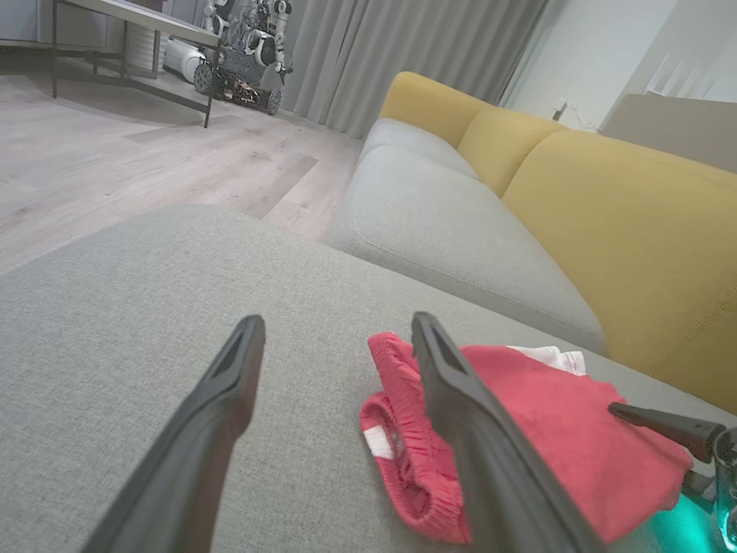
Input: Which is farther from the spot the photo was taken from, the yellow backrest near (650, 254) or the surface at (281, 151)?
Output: surface at (281, 151)
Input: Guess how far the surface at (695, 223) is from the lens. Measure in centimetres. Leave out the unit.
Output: 72.1
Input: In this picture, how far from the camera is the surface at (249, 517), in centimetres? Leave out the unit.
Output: 18.4
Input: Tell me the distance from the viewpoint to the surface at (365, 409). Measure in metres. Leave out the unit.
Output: 0.248
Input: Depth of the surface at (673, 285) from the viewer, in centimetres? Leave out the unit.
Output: 70.6
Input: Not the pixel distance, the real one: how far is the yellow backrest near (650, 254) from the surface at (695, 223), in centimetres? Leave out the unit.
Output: 9.0
